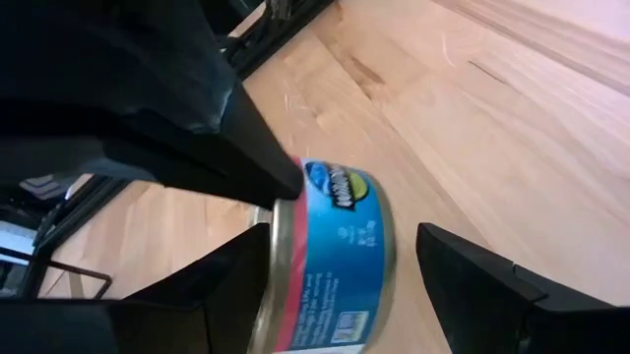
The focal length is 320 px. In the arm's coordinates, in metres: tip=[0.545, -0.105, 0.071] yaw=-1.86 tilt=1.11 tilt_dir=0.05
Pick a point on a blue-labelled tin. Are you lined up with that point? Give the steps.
Blue-labelled tin: pixel (339, 245)
Spot straight below the gripper: (347, 235)
Offset right in the picture: about 0.004 m
Offset up in the picture: about -0.008 m
Picture right, in the arm's axes = (cos(yaw), sin(yaw)) = (cos(-1.86), sin(-1.86)) = (-0.285, -0.958)
Picture up, in the arm's axes = (-sin(yaw), cos(yaw)) = (0.958, -0.285)
Move = offset right * picture right + offset up * picture up = 0.004 * (-0.285, -0.958) + (-0.008) * (0.958, -0.285) = (-0.009, -0.002) m
Goal = tip + move = (0.545, -0.105) + (-0.009, -0.002) = (0.536, -0.107) m
Distance to move = sqrt((-0.009)^2 + (-0.002)^2) = 0.009 m
Lined up (within 0.02 m)? 0.009 < 0.02, so yes
